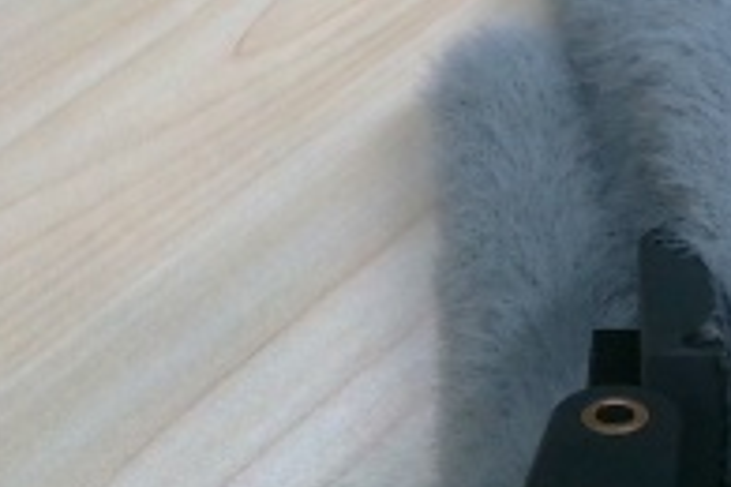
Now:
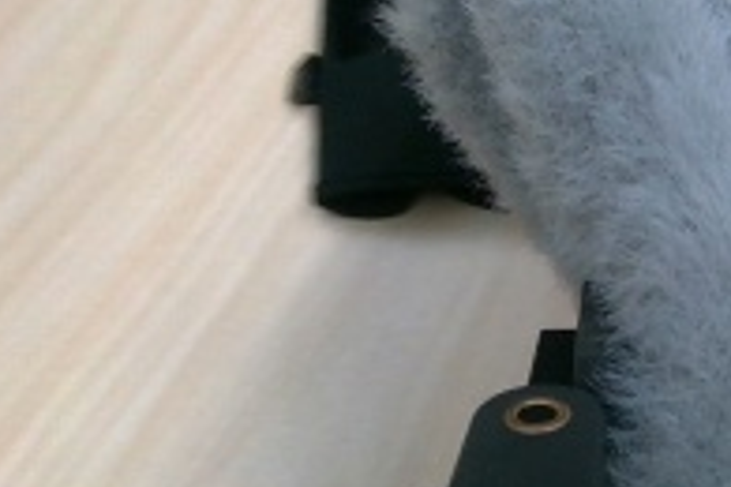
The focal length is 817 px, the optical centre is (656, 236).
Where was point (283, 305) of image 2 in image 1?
out of view
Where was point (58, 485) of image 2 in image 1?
out of view
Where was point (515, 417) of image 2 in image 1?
on the gripper
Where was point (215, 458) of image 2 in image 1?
out of view
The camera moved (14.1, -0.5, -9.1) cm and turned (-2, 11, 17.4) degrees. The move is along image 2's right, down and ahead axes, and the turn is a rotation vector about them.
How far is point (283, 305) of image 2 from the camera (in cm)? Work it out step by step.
Match in image 1: out of view, so can't triangulate
Depth ≈ 23.2 cm
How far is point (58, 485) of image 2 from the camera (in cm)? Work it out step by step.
Match in image 1: out of view, so can't triangulate
Depth ≈ 20.5 cm
